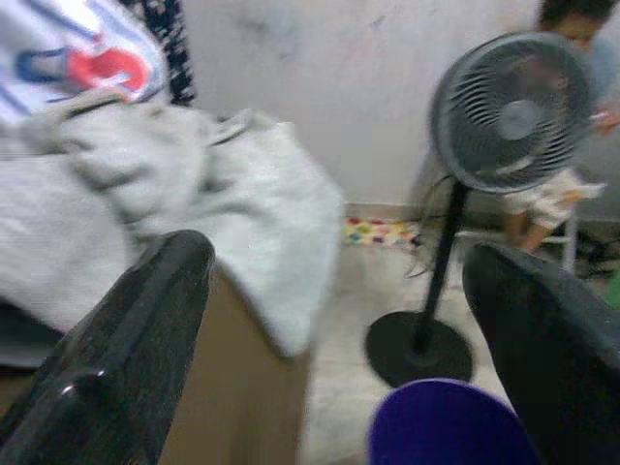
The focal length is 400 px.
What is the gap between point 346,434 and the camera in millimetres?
882

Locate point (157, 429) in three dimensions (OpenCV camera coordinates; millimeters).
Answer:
(-28, 36, 70)

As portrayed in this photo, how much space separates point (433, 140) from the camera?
0.68 meters

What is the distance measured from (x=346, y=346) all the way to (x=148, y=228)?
1.00 metres

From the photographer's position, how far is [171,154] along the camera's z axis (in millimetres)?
189

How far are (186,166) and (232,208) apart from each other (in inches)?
1.67

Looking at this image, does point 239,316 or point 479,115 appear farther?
point 479,115

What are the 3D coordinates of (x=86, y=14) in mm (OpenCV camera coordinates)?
(-162, -157, 280)

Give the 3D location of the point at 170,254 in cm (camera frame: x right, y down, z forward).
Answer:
(-3.0, 0.5, 8.2)

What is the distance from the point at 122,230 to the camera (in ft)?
0.49

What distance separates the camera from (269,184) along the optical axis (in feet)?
0.85

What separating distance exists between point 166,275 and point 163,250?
0.01 metres

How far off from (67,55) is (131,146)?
15.2cm

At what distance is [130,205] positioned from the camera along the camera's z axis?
14.6cm

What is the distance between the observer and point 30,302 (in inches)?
4.48

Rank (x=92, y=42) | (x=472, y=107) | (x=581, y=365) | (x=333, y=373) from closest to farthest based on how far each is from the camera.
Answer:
(x=581, y=365) < (x=92, y=42) < (x=472, y=107) < (x=333, y=373)

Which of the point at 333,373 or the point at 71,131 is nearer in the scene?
the point at 71,131

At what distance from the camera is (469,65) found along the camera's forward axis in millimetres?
609

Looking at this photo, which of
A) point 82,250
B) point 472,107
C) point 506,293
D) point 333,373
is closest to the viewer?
point 506,293

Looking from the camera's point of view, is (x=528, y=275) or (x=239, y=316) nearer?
(x=528, y=275)

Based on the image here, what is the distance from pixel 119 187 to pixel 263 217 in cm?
10.7

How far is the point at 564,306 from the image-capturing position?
0.217ft

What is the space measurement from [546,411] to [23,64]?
11.58 inches
